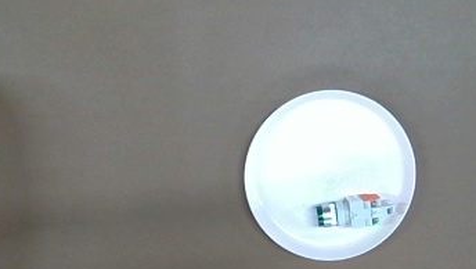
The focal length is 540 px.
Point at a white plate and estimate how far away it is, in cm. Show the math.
Pixel: (330, 144)
Edge pixels: (245, 175), (414, 175)
Size in pixels = 414 − 245 = 169 px
Real size ≈ 18.5 cm
Distance = focal length × real size / size in pixels = 540 × 18.5 / 169 = 59.1 cm
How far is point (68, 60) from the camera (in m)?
0.58
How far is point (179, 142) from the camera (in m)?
0.60
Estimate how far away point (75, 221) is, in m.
0.61
